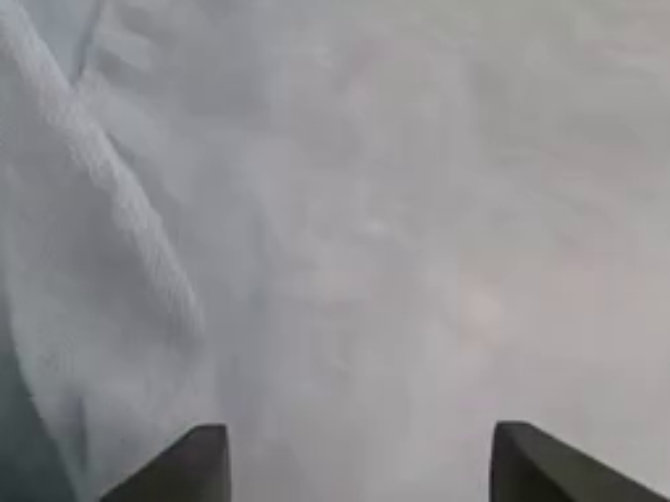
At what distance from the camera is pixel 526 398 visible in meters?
0.221

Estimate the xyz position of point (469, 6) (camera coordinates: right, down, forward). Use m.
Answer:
(0.033, -0.060, 0.216)

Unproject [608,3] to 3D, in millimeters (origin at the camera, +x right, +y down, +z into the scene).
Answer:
(70, -63, 229)

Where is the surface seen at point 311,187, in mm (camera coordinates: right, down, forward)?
(-6, -14, 200)

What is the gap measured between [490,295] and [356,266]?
0.125 ft

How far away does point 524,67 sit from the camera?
221mm

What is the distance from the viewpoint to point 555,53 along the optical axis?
0.735 feet

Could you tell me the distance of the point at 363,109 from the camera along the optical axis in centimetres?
20.6

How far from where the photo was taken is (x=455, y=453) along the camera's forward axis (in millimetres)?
210

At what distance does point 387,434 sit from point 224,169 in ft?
0.241

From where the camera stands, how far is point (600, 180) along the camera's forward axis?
0.230 meters

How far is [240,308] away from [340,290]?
2.5 centimetres

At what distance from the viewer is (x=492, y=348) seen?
0.712 ft

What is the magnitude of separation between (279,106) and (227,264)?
38 mm

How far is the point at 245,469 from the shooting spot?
188 millimetres

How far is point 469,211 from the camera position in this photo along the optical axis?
0.709ft

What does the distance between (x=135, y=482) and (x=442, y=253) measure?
0.466 feet
